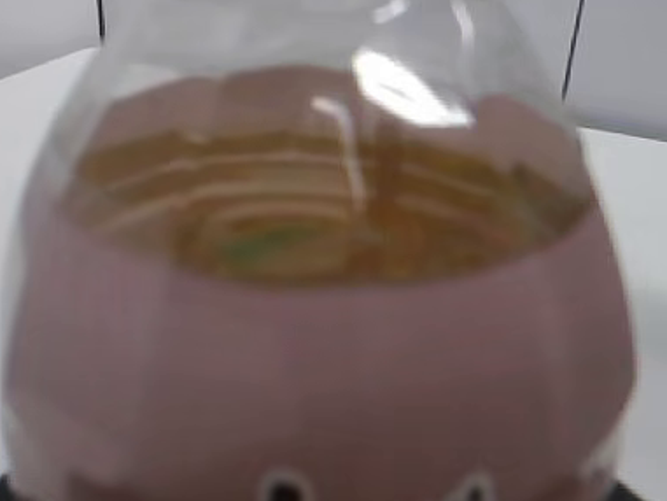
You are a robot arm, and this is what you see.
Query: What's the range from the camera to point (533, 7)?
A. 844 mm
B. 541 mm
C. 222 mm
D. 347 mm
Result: B
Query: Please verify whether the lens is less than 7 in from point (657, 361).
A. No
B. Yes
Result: A
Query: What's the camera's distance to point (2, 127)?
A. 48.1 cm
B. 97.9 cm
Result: A
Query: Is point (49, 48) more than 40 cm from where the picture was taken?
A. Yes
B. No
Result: A
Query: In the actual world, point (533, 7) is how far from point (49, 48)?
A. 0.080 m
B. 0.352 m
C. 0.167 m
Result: B
